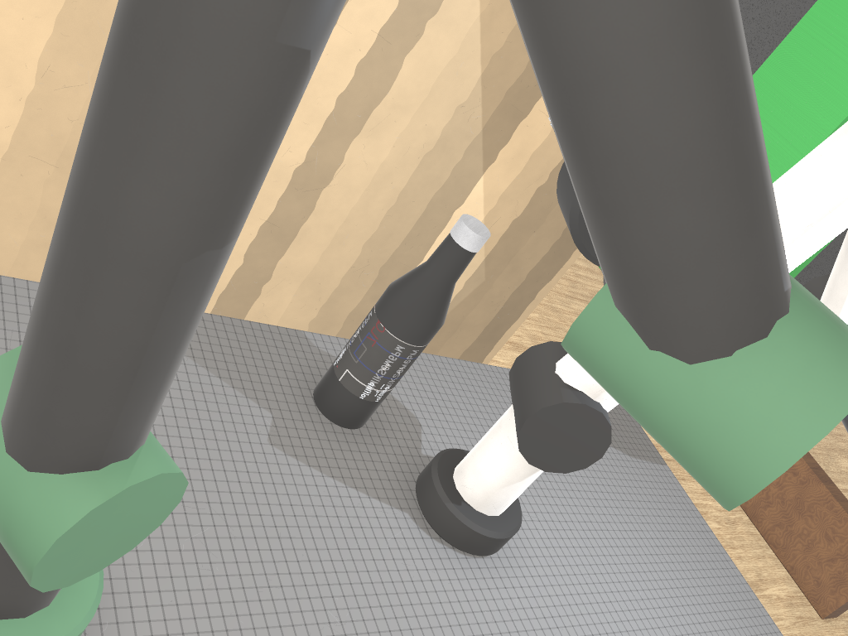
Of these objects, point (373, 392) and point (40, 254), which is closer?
point (373, 392)

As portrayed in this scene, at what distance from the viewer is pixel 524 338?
8.674 feet

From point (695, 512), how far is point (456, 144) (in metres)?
0.552

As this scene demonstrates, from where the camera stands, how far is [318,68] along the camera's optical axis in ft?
2.994

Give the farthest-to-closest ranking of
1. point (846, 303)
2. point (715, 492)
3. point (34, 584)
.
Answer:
point (846, 303)
point (34, 584)
point (715, 492)

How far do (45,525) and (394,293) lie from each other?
400 mm

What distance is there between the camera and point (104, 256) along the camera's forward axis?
31.0cm

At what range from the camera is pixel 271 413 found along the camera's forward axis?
755 mm

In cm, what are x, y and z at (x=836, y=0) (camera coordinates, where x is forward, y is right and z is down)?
(293.2, 142.8, -109.9)

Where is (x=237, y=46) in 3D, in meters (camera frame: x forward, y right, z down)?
(0.258, -0.057, -0.082)

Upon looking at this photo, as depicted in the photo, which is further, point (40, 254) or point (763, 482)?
point (40, 254)

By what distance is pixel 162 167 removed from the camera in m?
0.284

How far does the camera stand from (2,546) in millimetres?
423

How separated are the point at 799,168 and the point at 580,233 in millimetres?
230

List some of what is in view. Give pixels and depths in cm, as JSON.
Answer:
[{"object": "bottle", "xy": [397, 330], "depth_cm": 73.8}]

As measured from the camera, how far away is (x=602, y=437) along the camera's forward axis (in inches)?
27.42

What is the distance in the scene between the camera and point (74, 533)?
1.280ft

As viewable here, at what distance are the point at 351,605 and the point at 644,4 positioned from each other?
0.525m
